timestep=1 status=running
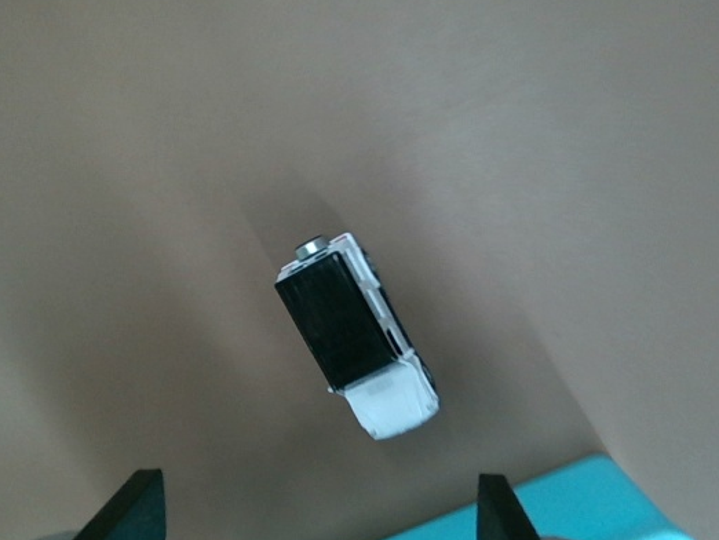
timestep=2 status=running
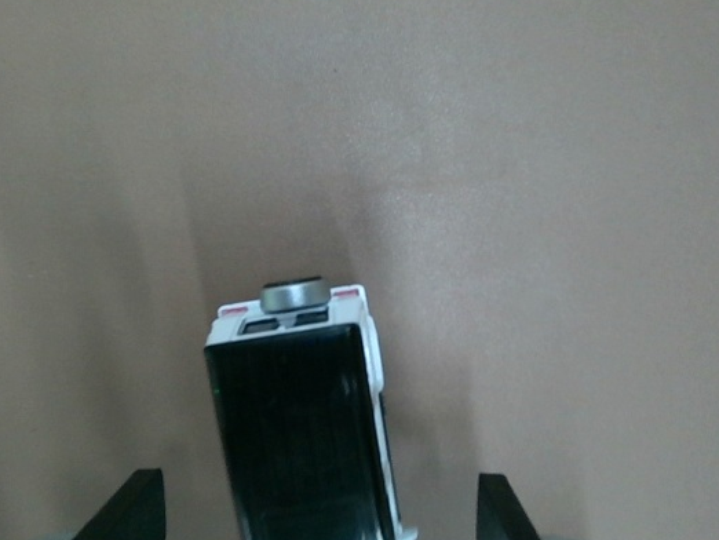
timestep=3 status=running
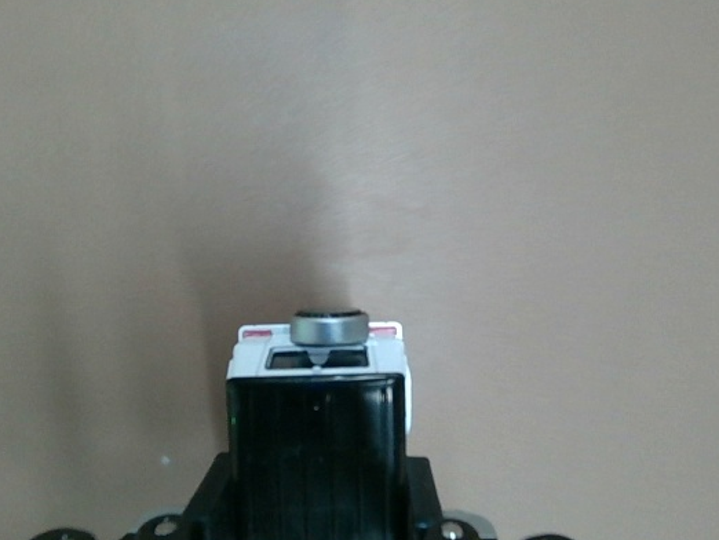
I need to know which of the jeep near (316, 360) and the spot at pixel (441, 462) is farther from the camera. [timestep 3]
The spot at pixel (441, 462) is the more distant one.
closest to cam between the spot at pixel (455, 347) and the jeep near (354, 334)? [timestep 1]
Should be the jeep near (354, 334).
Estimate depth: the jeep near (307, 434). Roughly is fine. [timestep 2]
Looks like 14 centimeters.
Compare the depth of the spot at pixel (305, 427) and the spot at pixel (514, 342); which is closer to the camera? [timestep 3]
The spot at pixel (305, 427), by the look of it.
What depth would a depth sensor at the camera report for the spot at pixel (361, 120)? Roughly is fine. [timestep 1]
That's 33 centimeters.
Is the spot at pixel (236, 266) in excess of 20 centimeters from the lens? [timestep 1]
Yes
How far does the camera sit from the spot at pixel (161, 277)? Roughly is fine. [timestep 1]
Estimated at 35 centimeters.
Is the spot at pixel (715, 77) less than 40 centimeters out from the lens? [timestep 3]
Yes
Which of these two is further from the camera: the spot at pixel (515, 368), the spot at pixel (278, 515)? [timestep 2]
That would be the spot at pixel (515, 368).
